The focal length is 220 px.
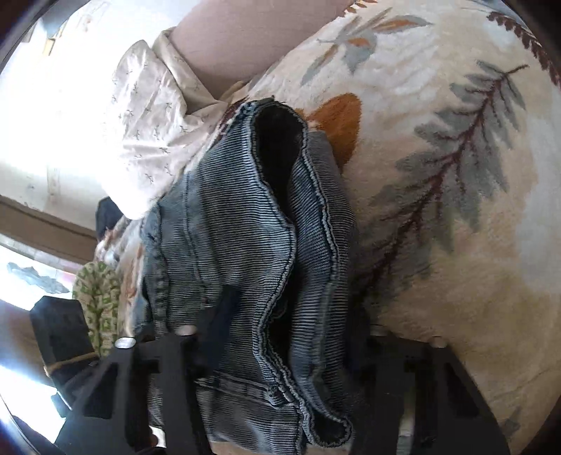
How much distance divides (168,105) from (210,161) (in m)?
0.272

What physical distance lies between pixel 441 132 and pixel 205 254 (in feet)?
0.480

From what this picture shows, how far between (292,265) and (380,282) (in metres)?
0.045

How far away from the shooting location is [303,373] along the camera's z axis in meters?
0.066

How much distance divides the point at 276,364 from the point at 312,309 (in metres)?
0.028

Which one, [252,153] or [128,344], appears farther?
[252,153]

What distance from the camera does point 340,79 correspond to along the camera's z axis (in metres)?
0.143

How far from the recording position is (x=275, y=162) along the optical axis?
0.092 metres

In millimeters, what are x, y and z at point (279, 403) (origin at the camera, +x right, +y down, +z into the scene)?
(0, 76, 74)

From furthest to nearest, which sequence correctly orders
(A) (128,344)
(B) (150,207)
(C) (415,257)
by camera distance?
1. (B) (150,207)
2. (C) (415,257)
3. (A) (128,344)

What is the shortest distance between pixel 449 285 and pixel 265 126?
0.360 ft

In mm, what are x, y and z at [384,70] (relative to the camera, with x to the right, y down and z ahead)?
(80, -124, 113)

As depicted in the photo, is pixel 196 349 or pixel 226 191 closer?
pixel 196 349

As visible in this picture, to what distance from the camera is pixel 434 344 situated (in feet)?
0.212

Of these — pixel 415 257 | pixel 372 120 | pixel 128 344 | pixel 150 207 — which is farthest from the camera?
pixel 150 207

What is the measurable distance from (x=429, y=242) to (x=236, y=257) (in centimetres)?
9.2

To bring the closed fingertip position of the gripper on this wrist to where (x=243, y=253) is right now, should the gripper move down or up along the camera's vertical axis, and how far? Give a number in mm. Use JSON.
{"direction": "up", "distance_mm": 27}

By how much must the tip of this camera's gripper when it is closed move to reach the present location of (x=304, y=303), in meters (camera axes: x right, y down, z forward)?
(0.008, -0.011, -0.054)

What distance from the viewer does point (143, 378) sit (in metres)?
0.052

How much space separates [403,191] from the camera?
0.094 meters

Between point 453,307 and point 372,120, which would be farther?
point 372,120

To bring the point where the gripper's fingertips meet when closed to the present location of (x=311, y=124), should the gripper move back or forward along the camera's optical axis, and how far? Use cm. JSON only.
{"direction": "forward", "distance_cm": 2.2}

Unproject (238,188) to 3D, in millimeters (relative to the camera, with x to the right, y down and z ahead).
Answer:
(-19, -21, 98)

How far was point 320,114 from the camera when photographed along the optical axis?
147mm

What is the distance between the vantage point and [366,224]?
0.105 meters

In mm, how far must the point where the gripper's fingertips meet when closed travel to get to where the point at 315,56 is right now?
252

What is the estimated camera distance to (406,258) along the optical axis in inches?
3.41
